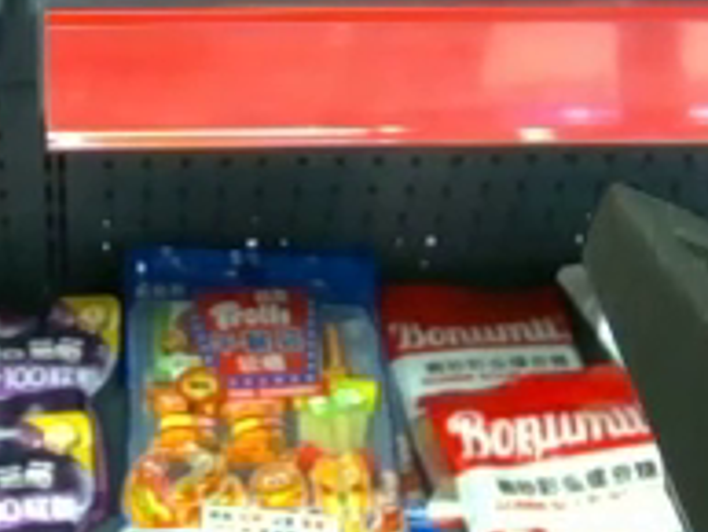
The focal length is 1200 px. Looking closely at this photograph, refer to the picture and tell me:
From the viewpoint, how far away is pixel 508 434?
721 millimetres

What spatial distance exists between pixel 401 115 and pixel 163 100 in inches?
2.71

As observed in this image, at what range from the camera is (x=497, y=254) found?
853mm

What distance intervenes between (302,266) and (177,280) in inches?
3.23

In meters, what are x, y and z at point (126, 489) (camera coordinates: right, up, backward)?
(-0.123, -0.124, -0.654)

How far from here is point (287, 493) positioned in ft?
2.202

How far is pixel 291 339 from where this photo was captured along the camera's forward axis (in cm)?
74.8

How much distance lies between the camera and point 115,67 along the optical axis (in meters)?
0.339

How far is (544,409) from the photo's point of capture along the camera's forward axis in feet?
2.426

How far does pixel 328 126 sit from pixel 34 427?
1.306 feet

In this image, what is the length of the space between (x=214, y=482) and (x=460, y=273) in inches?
10.44

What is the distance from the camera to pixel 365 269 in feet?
2.641

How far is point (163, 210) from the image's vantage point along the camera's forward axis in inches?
30.71

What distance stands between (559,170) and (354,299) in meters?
0.155

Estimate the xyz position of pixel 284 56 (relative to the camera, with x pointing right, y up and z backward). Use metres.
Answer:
(-0.020, 0.059, -0.350)

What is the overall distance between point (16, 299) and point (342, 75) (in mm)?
478

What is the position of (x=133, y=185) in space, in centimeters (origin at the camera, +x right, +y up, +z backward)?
(-13.9, 5.1, -76.4)

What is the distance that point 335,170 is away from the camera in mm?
785
